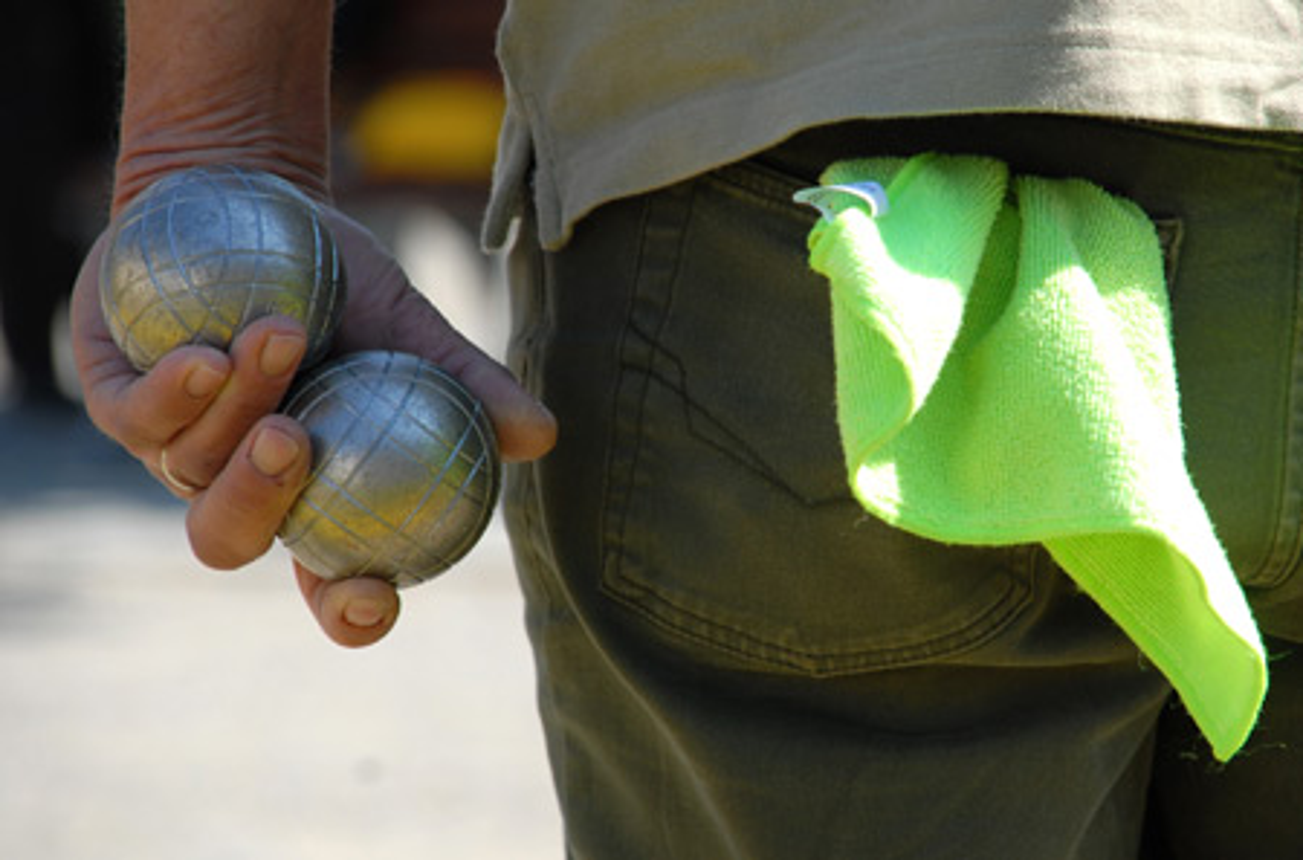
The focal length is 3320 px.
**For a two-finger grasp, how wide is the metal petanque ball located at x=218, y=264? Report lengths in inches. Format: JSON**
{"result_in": 2.9}

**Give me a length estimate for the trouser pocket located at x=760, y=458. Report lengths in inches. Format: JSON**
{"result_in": 6.3}

